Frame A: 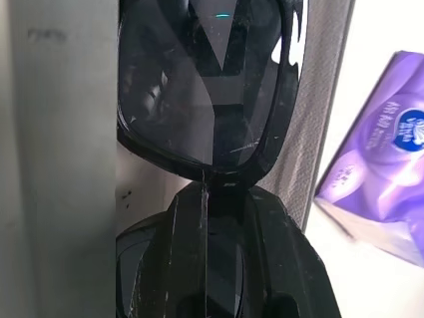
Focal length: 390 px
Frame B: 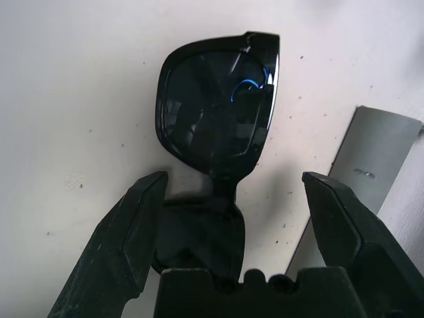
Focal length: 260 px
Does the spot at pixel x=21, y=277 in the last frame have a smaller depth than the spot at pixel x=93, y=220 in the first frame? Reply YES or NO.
NO
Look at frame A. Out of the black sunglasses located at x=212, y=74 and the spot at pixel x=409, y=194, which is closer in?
the black sunglasses located at x=212, y=74
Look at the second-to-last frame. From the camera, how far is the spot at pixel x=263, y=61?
10.9 centimeters
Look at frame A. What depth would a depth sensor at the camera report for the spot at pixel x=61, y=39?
9.7 centimeters
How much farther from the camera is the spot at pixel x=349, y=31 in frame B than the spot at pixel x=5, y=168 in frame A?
2.1 centimeters
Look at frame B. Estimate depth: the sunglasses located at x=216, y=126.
12.2 centimeters
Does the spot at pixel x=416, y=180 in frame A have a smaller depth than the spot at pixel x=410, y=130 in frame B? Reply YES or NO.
NO
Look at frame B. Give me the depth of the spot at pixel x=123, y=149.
13.1 centimeters
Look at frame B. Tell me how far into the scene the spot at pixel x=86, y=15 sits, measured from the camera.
10.8 centimeters
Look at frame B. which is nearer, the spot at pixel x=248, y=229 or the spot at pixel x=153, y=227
the spot at pixel x=153, y=227
